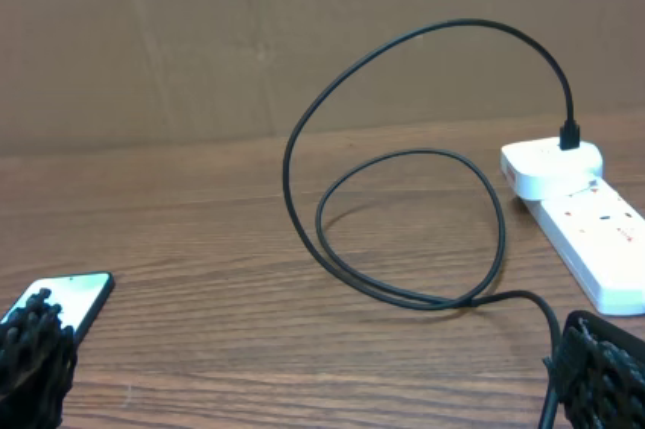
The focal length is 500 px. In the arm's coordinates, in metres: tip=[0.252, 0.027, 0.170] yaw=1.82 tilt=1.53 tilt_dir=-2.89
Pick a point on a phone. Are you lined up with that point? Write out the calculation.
Phone: pixel (79, 291)
Where the gripper would land if it went straight down: below the image
Error right in the image ≈ -0.225 m
Error up in the image ≈ 0.237 m
Image right, in the arm's axes = (cos(yaw), sin(yaw)) = (cos(1.82), sin(1.82)) = (-0.247, 0.969)
Image up, in the arm's axes = (-sin(yaw), cos(yaw)) = (-0.969, -0.247)
Move = error right · image right + error up · image up = -0.225 · (-0.247, 0.969) + 0.237 · (-0.969, -0.247) = (-0.174, -0.277) m
Target = tip + move = (0.252, 0.027) + (-0.174, -0.277) = (0.078, -0.250) m
Length of the move = √((-0.174)² + (-0.277)²) = 0.327 m
Lined up (within 0.02 m)? 0.327 ≥ 0.02, so no
